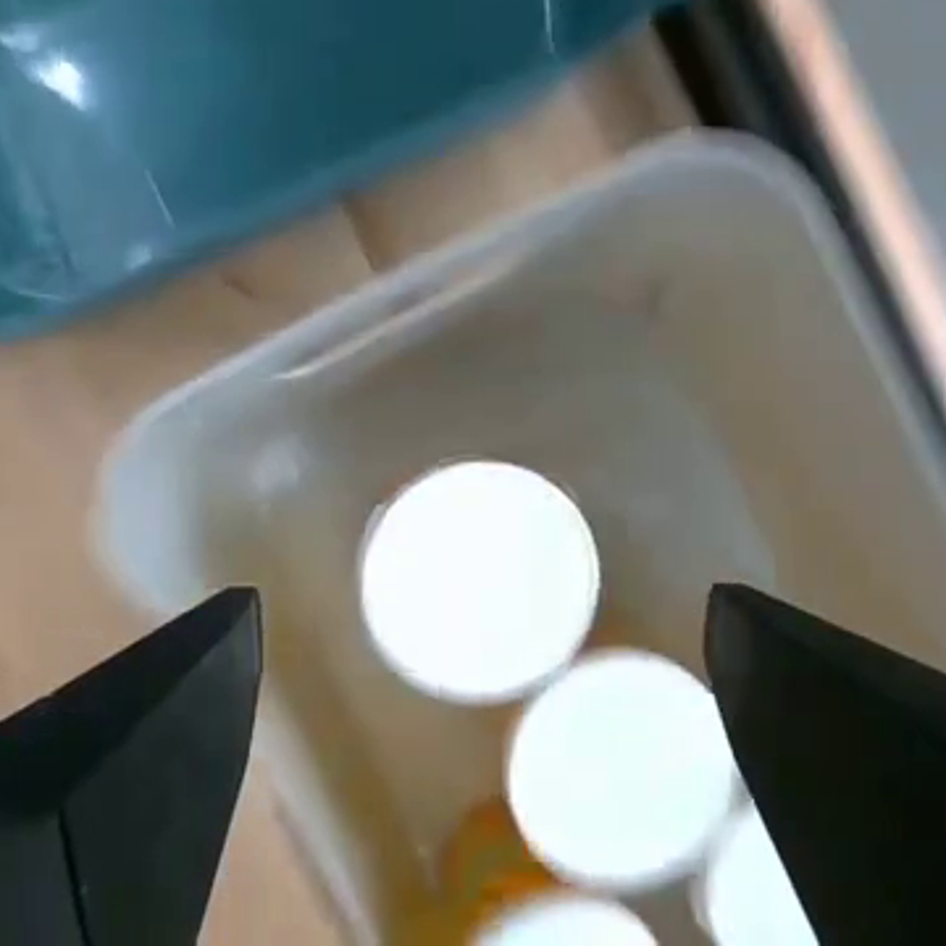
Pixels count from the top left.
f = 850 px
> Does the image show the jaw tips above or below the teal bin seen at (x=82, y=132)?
Below.
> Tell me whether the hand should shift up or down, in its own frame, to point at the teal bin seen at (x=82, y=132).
Up.
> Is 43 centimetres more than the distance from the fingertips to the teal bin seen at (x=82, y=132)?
Yep.
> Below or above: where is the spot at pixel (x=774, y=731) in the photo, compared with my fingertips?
Below.
